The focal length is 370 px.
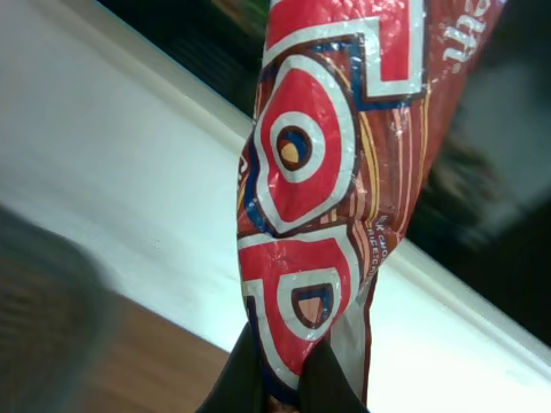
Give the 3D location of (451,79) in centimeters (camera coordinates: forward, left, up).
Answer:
(7.6, -3.7, 2.6)

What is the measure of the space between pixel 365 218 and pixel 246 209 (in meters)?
0.03

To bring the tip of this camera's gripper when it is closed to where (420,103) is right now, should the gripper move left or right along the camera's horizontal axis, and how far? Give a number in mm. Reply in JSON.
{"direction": "right", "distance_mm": 28}

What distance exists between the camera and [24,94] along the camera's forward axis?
1.573ft

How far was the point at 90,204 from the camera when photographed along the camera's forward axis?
1.843 feet

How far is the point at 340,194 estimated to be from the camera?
2.89 inches

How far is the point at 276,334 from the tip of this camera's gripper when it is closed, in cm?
2.4

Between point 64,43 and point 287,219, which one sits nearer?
point 287,219

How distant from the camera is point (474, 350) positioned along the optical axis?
2.082 feet

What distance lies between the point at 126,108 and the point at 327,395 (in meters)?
0.48

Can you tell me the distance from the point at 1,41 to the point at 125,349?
46.1 cm

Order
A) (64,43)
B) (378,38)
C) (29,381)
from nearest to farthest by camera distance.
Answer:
(378,38), (64,43), (29,381)

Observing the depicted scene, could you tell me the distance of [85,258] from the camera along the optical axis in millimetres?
626

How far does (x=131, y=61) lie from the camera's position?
44.4 cm

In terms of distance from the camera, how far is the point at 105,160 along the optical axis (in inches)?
20.34

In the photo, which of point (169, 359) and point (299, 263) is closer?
point (299, 263)

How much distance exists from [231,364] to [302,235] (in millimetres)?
28

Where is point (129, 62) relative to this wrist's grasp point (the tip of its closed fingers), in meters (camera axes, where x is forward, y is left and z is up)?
(0.349, 0.175, 0.204)

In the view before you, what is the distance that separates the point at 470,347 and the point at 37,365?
67.4 centimetres

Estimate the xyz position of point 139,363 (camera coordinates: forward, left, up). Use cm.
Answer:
(60.2, 21.9, -25.2)

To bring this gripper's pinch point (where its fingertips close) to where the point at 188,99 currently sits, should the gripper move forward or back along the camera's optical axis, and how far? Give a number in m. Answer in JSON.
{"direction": "forward", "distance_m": 0.365}

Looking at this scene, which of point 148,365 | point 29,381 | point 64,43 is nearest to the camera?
point 64,43

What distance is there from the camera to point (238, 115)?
0.48 meters

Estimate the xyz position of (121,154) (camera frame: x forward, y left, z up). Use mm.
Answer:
(508, 208, 70)

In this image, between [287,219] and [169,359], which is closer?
[287,219]

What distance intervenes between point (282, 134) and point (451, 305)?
24.04 inches

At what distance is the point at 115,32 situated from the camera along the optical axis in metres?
0.43
